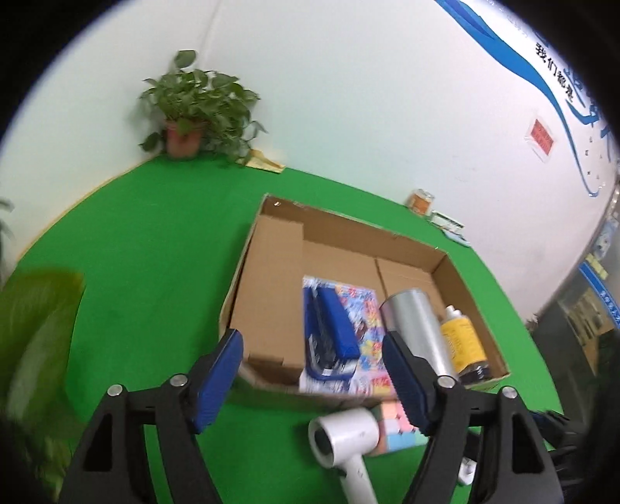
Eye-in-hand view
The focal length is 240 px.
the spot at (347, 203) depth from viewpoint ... 80.6 centimeters.
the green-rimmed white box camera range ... No green-rimmed white box visible.
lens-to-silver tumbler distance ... 27.8 centimeters.
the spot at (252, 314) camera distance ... 23.6 centimeters.
